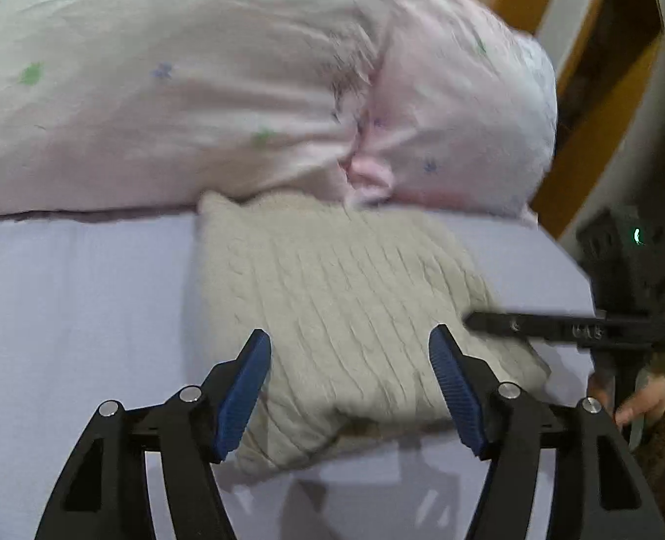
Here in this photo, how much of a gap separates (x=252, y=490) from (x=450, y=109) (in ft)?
1.572

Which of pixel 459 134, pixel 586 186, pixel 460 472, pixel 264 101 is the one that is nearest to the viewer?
pixel 460 472

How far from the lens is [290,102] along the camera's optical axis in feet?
0.906

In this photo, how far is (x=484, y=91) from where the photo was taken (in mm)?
359

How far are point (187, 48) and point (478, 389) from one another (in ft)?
1.001

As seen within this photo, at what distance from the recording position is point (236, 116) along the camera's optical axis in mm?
252

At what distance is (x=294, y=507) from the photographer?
14.1 centimetres

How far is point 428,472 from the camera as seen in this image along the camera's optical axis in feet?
0.582

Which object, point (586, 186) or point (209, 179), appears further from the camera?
point (586, 186)

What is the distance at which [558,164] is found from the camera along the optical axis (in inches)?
68.61

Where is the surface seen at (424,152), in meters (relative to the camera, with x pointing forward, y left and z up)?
(0.401, -0.133, 0.171)

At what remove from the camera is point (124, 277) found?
215 millimetres

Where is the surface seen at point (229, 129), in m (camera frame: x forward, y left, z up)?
(0.256, 0.100, 0.133)

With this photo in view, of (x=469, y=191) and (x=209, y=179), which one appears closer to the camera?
(x=209, y=179)

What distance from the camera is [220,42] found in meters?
0.200

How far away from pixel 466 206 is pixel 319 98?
1.154 ft

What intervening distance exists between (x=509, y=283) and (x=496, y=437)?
1.259 ft
